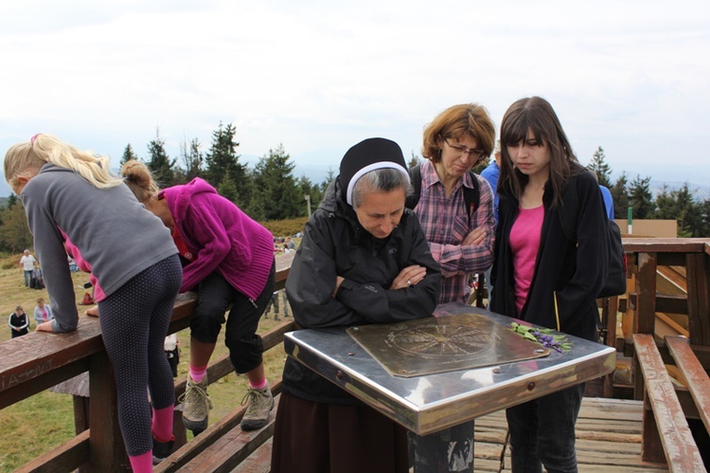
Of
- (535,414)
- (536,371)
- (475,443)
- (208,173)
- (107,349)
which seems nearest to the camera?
(536,371)

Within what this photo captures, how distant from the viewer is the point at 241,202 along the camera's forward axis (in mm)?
39781

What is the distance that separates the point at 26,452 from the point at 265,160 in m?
33.5

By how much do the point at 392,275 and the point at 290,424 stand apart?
65 cm

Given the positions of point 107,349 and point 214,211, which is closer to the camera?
point 107,349

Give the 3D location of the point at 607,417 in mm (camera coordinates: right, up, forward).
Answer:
(1482, -1062, 3500)

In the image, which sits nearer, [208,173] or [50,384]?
[50,384]

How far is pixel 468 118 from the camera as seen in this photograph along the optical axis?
2375 millimetres

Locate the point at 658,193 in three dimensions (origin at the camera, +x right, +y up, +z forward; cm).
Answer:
(2027, 285, 3981)

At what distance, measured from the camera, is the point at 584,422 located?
345 cm

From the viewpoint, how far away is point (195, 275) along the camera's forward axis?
92.2 inches

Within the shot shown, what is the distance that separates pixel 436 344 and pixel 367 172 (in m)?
0.57

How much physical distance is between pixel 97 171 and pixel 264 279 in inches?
31.5

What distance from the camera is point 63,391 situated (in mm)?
3555

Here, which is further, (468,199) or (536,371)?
(468,199)

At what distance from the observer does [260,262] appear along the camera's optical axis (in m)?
2.51

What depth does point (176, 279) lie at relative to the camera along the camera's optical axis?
6.68ft

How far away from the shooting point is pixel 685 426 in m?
2.41

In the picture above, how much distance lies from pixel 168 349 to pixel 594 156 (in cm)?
4559

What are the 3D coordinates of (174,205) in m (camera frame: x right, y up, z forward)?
(-0.69, 0.12, 2.29)

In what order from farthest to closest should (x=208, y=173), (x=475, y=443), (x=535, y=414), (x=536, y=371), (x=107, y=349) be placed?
(x=208, y=173) > (x=475, y=443) > (x=535, y=414) > (x=107, y=349) > (x=536, y=371)

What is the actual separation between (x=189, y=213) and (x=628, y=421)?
2734mm

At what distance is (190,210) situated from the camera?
2.30 meters
